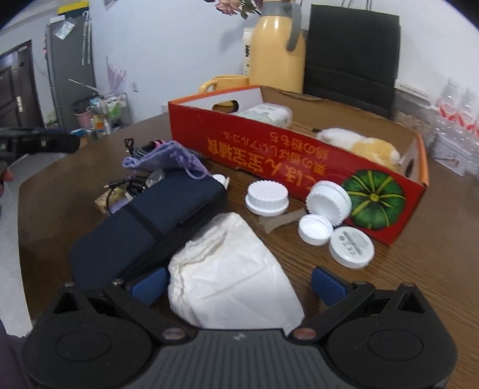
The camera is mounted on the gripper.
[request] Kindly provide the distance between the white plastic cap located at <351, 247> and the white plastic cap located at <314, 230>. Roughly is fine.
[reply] 3 centimetres.
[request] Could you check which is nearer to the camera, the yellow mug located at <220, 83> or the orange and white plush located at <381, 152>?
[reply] The orange and white plush.
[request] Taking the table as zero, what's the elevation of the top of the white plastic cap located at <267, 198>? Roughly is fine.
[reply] 2 centimetres.
